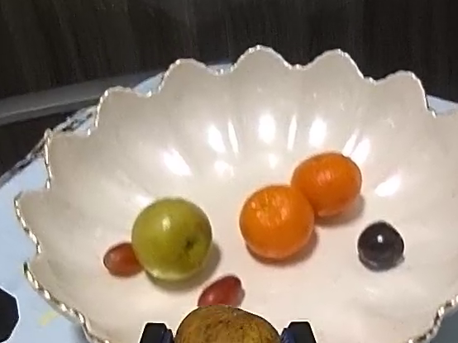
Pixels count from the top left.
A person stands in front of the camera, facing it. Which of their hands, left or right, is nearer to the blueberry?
Left
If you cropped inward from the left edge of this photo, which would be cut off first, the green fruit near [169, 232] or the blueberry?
The green fruit
